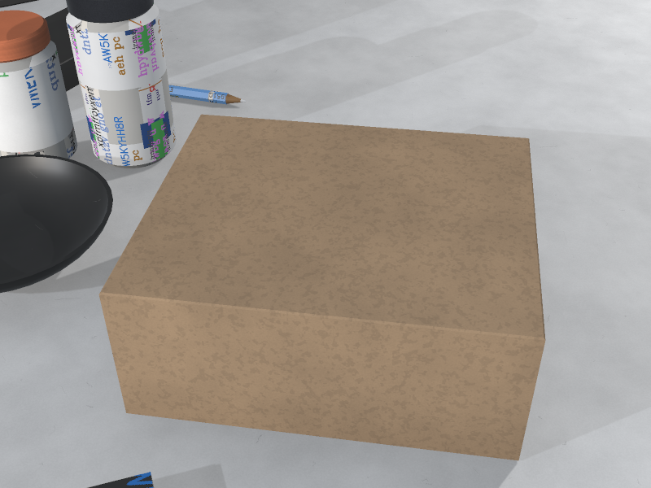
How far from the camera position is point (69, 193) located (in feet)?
1.821

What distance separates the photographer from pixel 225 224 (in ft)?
1.349

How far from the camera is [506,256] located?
38.9 centimetres

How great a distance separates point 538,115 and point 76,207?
0.368 meters

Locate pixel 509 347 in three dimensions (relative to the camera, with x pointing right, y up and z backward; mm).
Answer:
(79, -45, -351)

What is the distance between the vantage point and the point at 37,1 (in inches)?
34.16

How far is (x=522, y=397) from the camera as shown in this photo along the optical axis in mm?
368

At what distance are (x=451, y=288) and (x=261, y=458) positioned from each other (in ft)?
0.409

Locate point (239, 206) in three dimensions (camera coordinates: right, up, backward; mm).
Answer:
(-44, 20, -423)

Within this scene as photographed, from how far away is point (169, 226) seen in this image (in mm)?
410

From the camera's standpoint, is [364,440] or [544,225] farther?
[544,225]

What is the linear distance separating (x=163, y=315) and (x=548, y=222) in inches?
11.39

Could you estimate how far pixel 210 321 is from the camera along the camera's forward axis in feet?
1.213

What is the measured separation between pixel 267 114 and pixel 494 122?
0.184 meters

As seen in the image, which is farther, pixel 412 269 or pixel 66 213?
pixel 66 213

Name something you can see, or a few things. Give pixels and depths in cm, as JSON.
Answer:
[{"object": "box", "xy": [336, 286], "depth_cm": 37.3}]

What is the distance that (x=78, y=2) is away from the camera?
52.9 centimetres

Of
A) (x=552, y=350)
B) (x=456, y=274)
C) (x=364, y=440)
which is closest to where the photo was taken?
(x=456, y=274)
